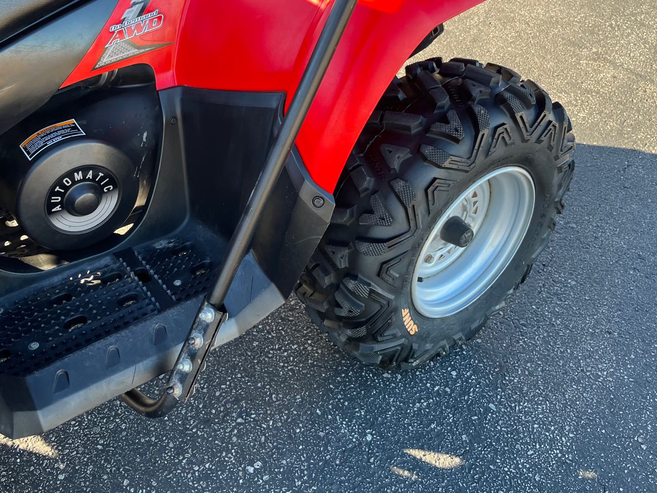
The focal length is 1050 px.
### Of the rear fender flare and the white steel wheel rim, which one is farther from the camera?
The white steel wheel rim.

### I need the actual distance from the red plastic body panel near (387,22) to the perforated footrest near (90,305), not the on-screen one. A rough figure will do. Say it as you would aloud.
Sixty-seven centimetres.

### How far is the engine component near (80,166) away from the rear fender flare near (440,2)? A rough figure will do. Say it as you would aloud.
Sixty-two centimetres.

### Let me know the depth of the engine component near (80,166). A rough figure will do. Say it as you would aloud.
One hundred sixty-seven centimetres.

### Looking at this photo, what's the depth of the knobby rear tire near (415,197)? A rough figure will do. Say it as you would aloud.
One hundred seventy centimetres.

### How much distance separates the camera from the perforated footrest? A rough figure will do. Say it as you would aloud.
One hundred seventy-four centimetres.

### how far away is the red plastic body panel near (387,22) from the camera in this shot
A rough figure will do. Say it as you would aloud.
One hundred sixty centimetres.

### I need to know: is point (241,396) over 500 centimetres from the camera?
No.

